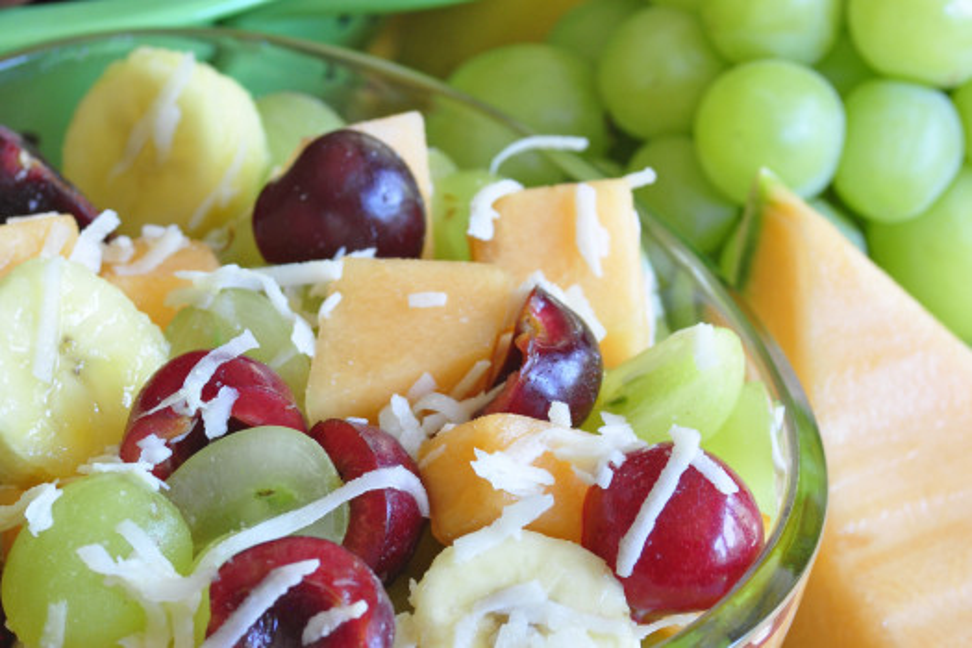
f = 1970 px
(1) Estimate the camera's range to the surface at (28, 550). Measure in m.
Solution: The depth of the surface at (28, 550) is 0.232 metres.
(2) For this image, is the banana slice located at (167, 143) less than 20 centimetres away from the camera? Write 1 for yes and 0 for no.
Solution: 0
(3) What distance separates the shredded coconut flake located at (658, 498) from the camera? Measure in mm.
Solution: The distance between the lens and the shredded coconut flake located at (658, 498) is 239 millimetres.
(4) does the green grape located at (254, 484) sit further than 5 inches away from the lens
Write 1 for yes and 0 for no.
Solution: 1
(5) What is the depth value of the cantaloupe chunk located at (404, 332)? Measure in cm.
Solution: The distance between the lens and the cantaloupe chunk located at (404, 332) is 27.1 centimetres.
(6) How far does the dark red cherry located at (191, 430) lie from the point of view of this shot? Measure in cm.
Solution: The dark red cherry located at (191, 430) appears at a camera distance of 24.7 centimetres.
